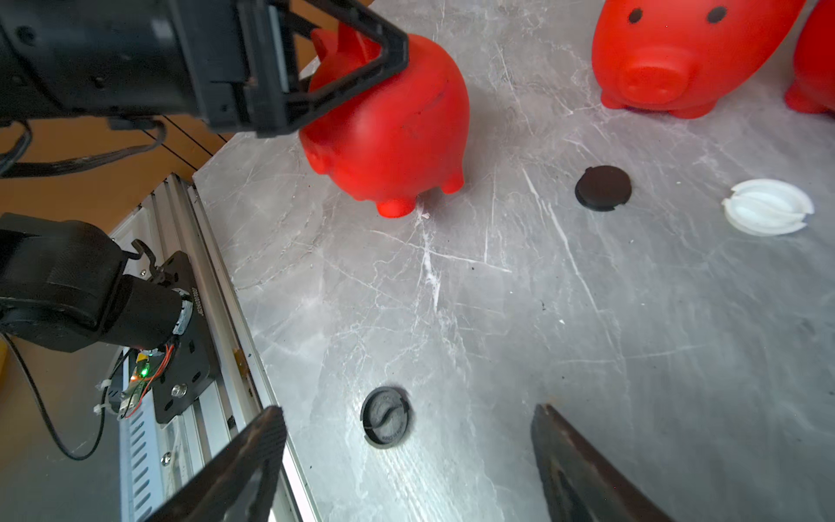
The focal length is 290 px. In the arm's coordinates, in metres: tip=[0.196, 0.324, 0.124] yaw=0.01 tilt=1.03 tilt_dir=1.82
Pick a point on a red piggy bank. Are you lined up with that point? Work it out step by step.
Red piggy bank: pixel (674, 51)
Where the gripper would land, going straight down: (475, 429)
Offset right in the image: about 0.148 m
Offset up in the image: about 0.179 m
Image right, in the arm's axes = (cos(yaw), sin(yaw)) = (cos(0.01), sin(0.01)) = (1.000, 0.010)
Image up, in the arm's axes = (-sin(yaw), cos(yaw)) = (-0.010, 1.000)
Move = offset right * image right + offset up * image up = 0.148 * (1.000, 0.010) + 0.179 * (-0.010, 1.000) = (0.146, 0.180) m
New position = tip + move = (0.196, 0.324) + (0.146, 0.180) = (0.342, 0.504) m
Length of the move = sqrt(0.146^2 + 0.180^2) = 0.232 m
Lined up (within 0.02 m)? 0.232 >= 0.02, so no
